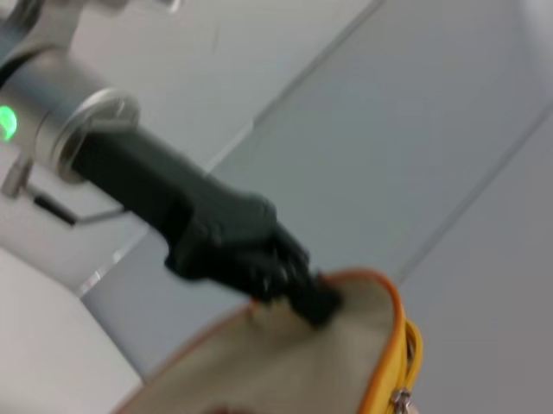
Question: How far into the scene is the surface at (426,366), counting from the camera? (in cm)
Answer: Depth: 74.9 cm.

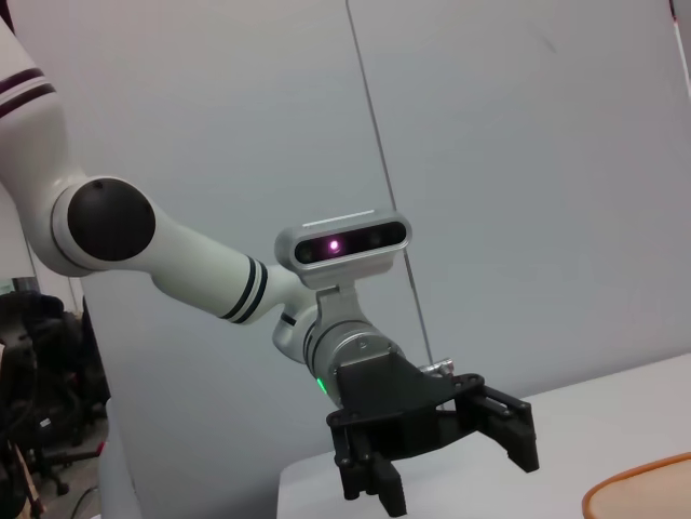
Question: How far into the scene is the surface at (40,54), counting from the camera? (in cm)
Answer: Depth: 80.1 cm.

